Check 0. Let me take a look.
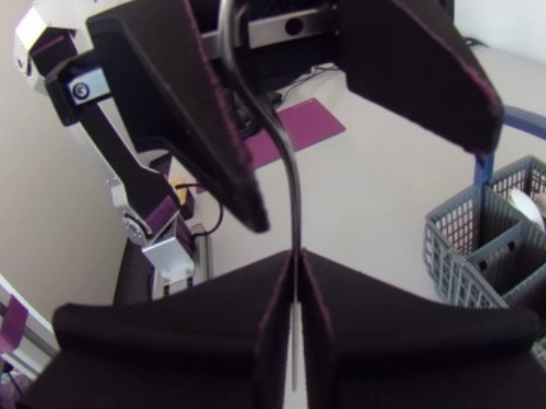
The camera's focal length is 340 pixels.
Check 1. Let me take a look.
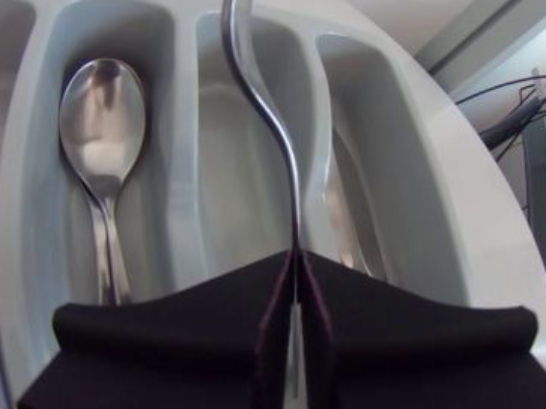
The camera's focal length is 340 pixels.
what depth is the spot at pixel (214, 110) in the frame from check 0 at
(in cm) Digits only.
6.6
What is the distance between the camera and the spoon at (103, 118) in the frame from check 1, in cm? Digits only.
13.7
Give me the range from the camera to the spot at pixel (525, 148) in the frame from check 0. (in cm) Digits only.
45.2
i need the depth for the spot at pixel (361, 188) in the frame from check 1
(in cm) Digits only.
21.0
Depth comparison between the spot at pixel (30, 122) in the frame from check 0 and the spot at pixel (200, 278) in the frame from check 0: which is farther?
spot at pixel (30, 122) in the frame from check 0
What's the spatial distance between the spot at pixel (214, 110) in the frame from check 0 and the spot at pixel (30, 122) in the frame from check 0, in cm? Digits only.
198.2
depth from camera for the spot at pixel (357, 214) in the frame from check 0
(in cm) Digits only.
50.4
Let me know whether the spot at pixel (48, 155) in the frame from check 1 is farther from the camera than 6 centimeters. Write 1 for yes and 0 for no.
1
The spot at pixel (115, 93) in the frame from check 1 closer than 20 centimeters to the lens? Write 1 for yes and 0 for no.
1
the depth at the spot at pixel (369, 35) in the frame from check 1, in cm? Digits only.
19.0
